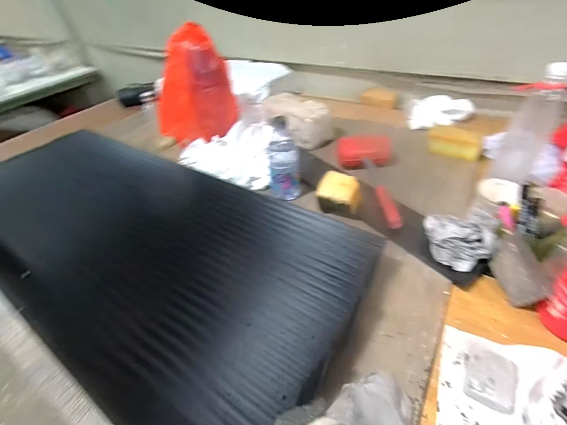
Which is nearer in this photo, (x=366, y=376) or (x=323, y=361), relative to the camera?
(x=323, y=361)

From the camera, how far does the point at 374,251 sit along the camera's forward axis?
0.479 m

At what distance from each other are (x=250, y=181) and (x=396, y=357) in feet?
1.593

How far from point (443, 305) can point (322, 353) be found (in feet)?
0.816

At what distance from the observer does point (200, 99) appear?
753 millimetres

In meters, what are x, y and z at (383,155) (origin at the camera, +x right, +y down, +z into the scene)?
(0.268, -0.153, 0.788)

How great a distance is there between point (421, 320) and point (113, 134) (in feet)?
3.601

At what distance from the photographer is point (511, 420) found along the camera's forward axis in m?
0.364

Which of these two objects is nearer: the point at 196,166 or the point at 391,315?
the point at 391,315

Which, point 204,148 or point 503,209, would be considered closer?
point 503,209

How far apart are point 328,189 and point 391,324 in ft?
0.937

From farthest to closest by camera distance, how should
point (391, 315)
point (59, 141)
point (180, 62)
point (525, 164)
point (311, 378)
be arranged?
point (59, 141)
point (180, 62)
point (525, 164)
point (391, 315)
point (311, 378)

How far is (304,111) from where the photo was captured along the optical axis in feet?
2.760

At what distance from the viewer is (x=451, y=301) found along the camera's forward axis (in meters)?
0.490

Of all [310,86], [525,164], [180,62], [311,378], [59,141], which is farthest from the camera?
[310,86]

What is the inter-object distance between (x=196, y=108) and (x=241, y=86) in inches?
17.29

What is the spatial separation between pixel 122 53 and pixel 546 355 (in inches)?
90.89

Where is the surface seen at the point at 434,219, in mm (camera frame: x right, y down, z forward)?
(296, 13, 575)

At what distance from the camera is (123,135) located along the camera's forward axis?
3.410ft

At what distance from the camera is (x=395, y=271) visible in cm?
52.4

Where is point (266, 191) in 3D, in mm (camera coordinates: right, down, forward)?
(-42, -51, 717)

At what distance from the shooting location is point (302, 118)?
817mm

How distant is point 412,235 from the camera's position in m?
0.577
